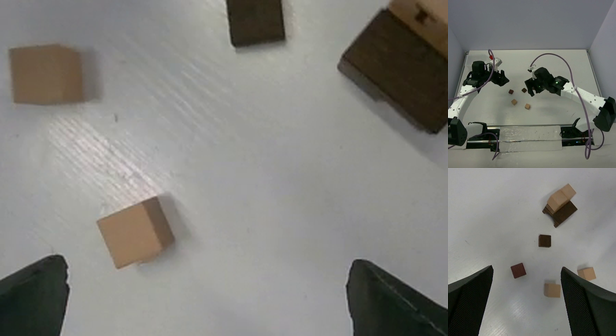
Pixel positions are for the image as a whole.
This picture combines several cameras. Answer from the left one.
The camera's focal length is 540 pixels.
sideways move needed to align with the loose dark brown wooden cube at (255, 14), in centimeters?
right by 2.0 centimeters
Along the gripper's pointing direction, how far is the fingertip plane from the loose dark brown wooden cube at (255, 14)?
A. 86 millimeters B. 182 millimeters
B. 182 millimeters
